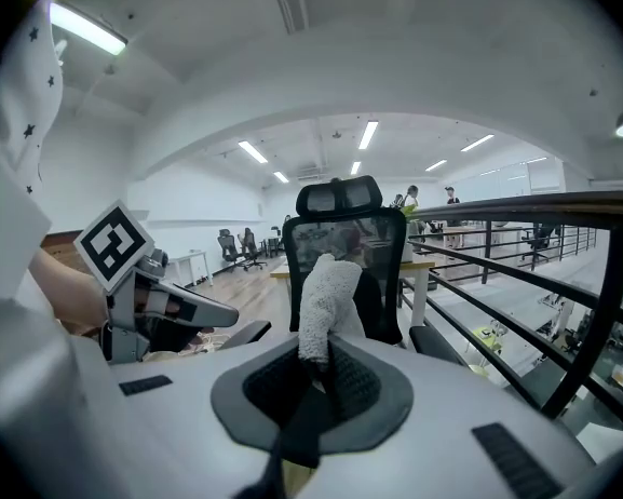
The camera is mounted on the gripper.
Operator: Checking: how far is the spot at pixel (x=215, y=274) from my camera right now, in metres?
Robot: 3.96 metres
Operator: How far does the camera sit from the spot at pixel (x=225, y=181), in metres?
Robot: 4.20 metres
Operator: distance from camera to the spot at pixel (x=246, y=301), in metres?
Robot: 2.26 metres
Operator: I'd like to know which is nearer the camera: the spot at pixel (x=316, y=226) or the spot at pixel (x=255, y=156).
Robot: the spot at pixel (x=316, y=226)
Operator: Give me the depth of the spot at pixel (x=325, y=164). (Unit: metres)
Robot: 5.12 metres
